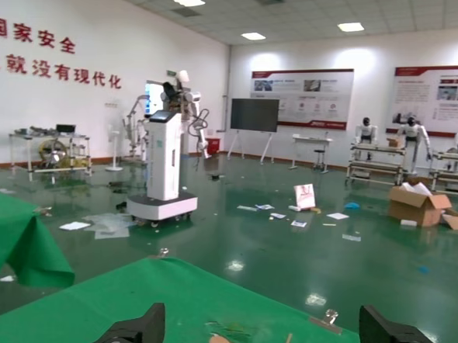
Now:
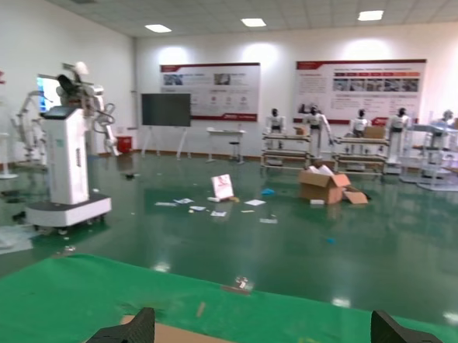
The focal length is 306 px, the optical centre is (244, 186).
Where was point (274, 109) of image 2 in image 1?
[365, 118]
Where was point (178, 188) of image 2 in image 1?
[259, 192]
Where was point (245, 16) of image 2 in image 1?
[343, 21]
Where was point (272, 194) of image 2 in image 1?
[357, 208]
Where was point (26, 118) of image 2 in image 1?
[134, 118]
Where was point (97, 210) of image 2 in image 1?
[185, 208]
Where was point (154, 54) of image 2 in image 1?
[247, 61]
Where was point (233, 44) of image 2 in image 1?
[327, 50]
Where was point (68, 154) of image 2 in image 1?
[165, 154]
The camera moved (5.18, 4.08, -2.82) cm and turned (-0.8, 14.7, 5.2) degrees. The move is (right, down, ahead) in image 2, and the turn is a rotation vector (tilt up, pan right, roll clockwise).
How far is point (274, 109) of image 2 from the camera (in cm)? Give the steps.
Same point in image 1: (365, 118)
Lens distortion: small
With the camera's turn undone = (365, 118) rotated by (0.8, -14.7, -5.2) degrees = (275, 111)
Parallax in y = 111 - 109 = 2 px, too small to triangulate
Depth by eye ~ 700.0 cm
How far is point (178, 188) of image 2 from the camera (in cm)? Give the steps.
Same point in image 1: (259, 192)
Lens distortion: small
With the camera's turn undone = (259, 192) rotated by (0.8, -14.7, -5.2) degrees = (180, 190)
Parallax in x = 180 - 178 = 2 px, too small to triangulate
Depth by eye ~ 483.5 cm
